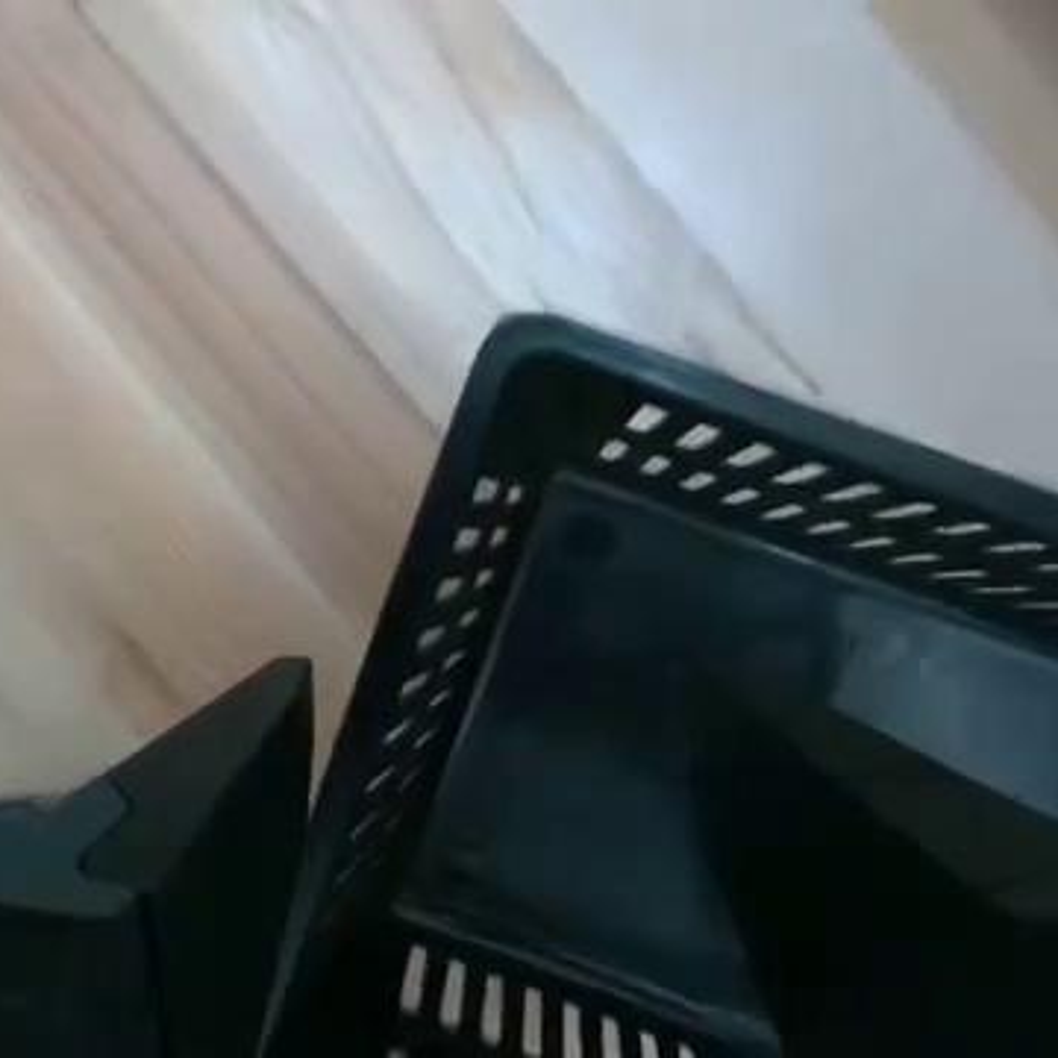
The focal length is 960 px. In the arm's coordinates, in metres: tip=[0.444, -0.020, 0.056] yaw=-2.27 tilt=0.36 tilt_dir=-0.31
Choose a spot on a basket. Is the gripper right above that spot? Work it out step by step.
Basket: at (874, 615)
Going straight down, the gripper lands at: (519, 632)
Gap right in the image ≈ 0.060 m
Gap up in the image ≈ 0.003 m
Image right, in the arm's axes = (cos(yaw), sin(yaw)) = (cos(-2.27), sin(-2.27)) = (-0.644, -0.765)
Image up, in the arm's axes = (-sin(yaw), cos(yaw)) = (0.765, -0.644)
Move = gap right × image right + gap up × image up = 0.060 × (-0.644, -0.765) + 0.003 × (0.765, -0.644) = (-0.036, -0.048) m
Goal = tip + move = (0.444, -0.020) + (-0.036, -0.048) = (0.408, -0.068) m
Length of the move = √((-0.036)² + (-0.048)²) = 0.060 m
Lined up (within 0.02 m)? 0.060 ≥ 0.02, so no
